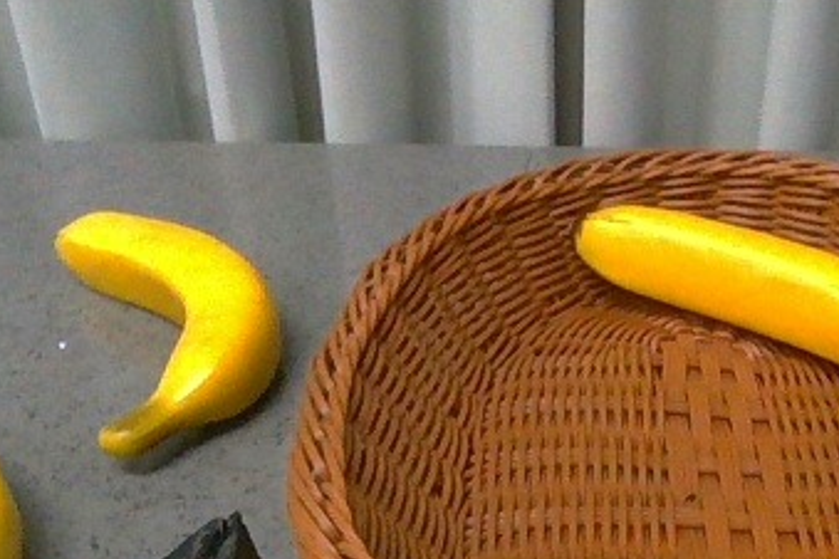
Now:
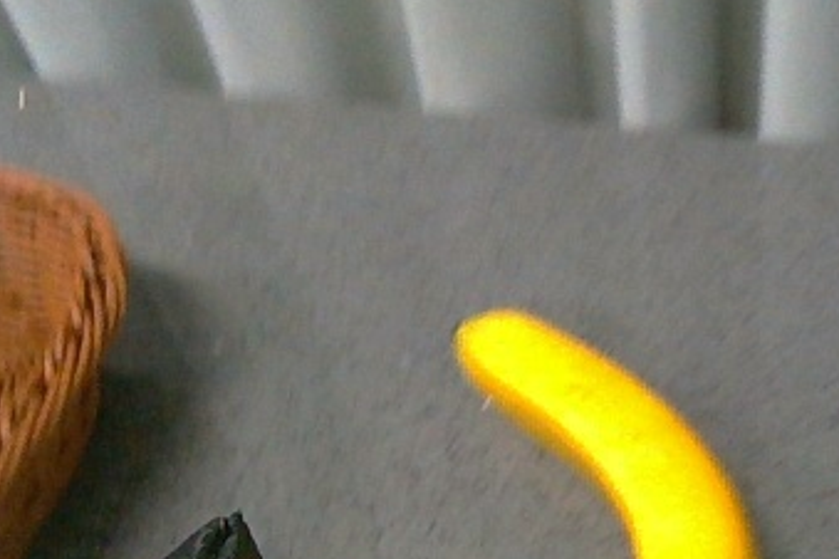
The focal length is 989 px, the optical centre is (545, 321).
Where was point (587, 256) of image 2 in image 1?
[177, 208]
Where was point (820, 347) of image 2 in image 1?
[351, 238]
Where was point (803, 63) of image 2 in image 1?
[341, 67]
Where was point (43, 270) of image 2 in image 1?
out of view
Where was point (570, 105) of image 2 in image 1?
[170, 123]
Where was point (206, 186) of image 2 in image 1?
out of view
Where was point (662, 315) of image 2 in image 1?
[234, 234]
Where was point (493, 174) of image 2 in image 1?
[102, 171]
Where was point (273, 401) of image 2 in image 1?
out of view
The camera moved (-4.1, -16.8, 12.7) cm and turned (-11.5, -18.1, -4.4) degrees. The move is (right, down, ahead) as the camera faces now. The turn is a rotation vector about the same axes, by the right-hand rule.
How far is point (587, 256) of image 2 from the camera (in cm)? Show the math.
Match in image 1: (177, 208)
Lens distortion: small
Without the rotation = (177, 208) rotated by (11.5, 18.1, 4.4) degrees = (514, -4)
Disparity in y = -4 - 256 = -260 px
Pixels from centre = -4 - 321 = -325 px
Depth = (focal length * move down - pixels from centre * move ahead) / disparity = (989 * (-16.8) - (-325) * 12.7) / (-260) = (-16615.2 - (-4127.5)) / (-260) = -12487.7 / (-260) = 48.0 cm
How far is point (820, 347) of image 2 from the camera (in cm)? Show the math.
Match in image 1: (351, 238)
Lens distortion: small
Without the rotation = (351, 238) rotated by (11.5, 18.1, 4.4) degrees = (681, 29)
Disparity in y = 29 - 347 = -318 px
Pixels from centre = 29 - 321 = -292 px
Depth = (focal length * move down - pixels from centre * move ahead) / disparity = (989 * (-16.8) - (-292) * 12.7) / (-318) = (-16615.2 - (-3708.4)) / (-318) = -12906.8 / (-318) = 40.6 cm
